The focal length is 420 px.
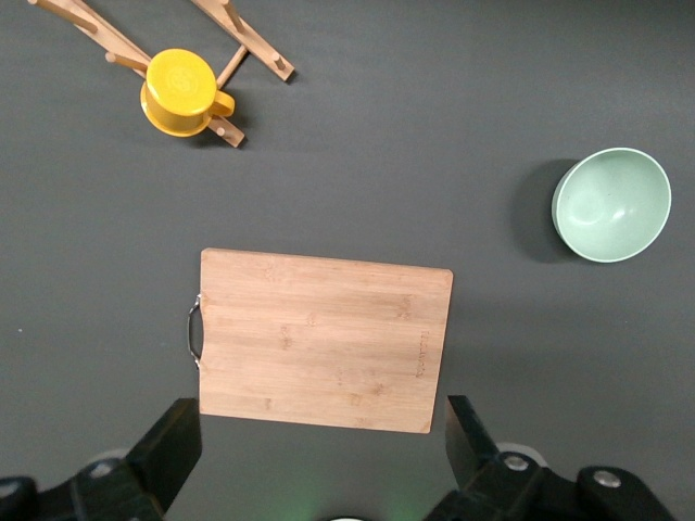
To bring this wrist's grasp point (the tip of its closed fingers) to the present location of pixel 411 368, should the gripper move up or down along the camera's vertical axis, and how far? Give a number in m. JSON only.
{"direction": "down", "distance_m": 0.080}

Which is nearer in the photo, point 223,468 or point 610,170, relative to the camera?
point 610,170

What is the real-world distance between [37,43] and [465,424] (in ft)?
2.118

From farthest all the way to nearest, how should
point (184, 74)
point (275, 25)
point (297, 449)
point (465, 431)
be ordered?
point (297, 449), point (275, 25), point (184, 74), point (465, 431)

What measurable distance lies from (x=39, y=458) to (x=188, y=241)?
0.412m

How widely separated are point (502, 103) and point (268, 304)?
393 millimetres

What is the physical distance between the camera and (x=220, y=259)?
549mm

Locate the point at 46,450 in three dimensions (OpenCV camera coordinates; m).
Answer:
(-0.453, 0.277, 0.621)

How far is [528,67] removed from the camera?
512mm

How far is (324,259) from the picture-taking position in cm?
55.2

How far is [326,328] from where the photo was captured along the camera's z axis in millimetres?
567

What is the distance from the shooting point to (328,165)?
536 mm

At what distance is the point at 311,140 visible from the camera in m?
0.529

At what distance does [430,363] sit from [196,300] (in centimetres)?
33.1

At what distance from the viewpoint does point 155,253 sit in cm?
55.9

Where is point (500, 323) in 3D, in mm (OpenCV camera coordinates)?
(205, 81, 578)

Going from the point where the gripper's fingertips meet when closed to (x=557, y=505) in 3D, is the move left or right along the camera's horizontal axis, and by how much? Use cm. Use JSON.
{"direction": "right", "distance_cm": 5.9}

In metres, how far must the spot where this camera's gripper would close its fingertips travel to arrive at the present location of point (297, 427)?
0.483

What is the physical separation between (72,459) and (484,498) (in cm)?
73.9

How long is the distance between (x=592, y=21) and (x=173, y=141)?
533mm

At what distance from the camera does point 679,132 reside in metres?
0.527

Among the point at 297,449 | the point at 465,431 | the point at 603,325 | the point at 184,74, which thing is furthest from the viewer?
the point at 297,449

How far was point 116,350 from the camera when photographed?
1.928ft

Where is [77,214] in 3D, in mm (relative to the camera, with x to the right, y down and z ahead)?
(-359, -67, 549)

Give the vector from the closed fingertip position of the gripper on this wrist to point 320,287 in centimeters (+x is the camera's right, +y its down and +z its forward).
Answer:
(-2.9, -3.3, 39.2)

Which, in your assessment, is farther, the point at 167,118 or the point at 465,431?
the point at 167,118

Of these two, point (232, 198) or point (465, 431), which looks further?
point (232, 198)
